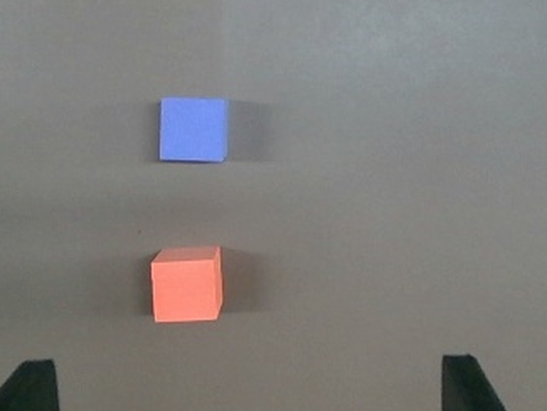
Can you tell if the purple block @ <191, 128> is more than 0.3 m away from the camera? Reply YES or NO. YES
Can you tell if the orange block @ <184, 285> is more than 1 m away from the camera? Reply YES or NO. NO
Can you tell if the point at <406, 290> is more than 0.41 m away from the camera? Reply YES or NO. YES
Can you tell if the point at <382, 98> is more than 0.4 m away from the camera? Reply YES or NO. YES
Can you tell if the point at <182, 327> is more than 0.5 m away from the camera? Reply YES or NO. YES
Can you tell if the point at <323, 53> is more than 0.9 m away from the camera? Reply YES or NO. NO
